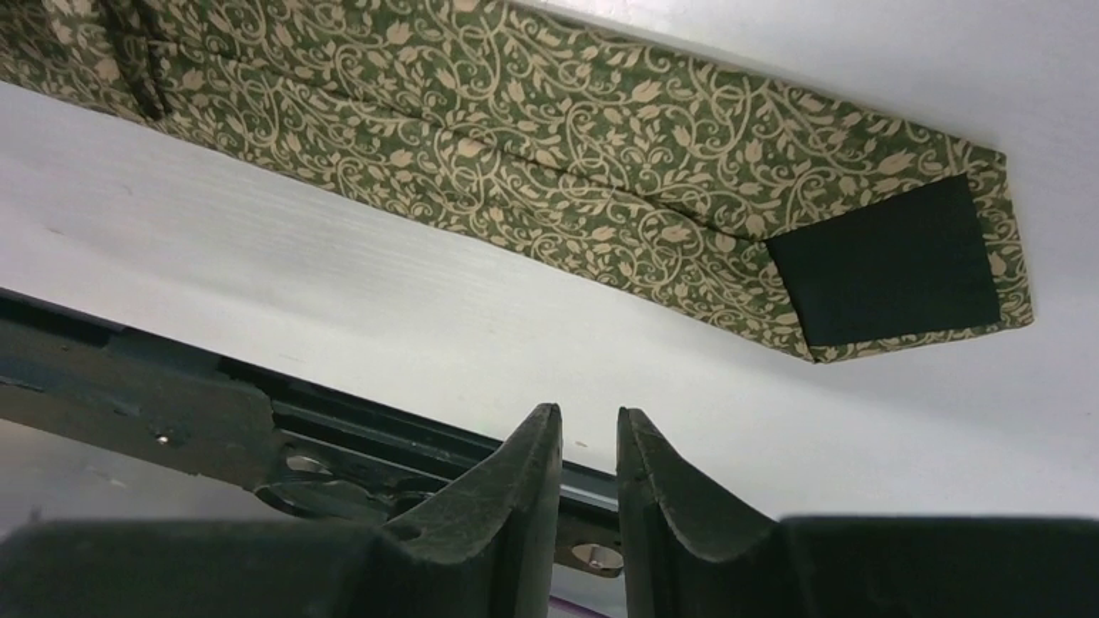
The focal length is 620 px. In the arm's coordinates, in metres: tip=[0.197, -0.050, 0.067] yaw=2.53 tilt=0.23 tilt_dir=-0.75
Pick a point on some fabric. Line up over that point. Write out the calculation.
Fabric: pixel (564, 141)
Spot straight below the gripper: (629, 269)
Error right in the picture: about -0.018 m
Error up in the picture: about 0.040 m
Picture right, in the arm's axes = (cos(yaw), sin(yaw)) = (cos(2.53), sin(2.53)) = (-0.819, 0.574)
Picture up, in the arm's axes = (-sin(yaw), cos(yaw)) = (-0.574, -0.819)
Move = error right * picture right + error up * picture up = -0.018 * (-0.819, 0.574) + 0.040 * (-0.574, -0.819) = (-0.008, -0.043) m
Target = tip + move = (0.197, -0.050) + (-0.008, -0.043) = (0.189, -0.093) m
Length of the move = sqrt((-0.008)^2 + (-0.043)^2) = 0.044 m
Lined up before moving (within 0.02 m)? 0.044 >= 0.02, so no
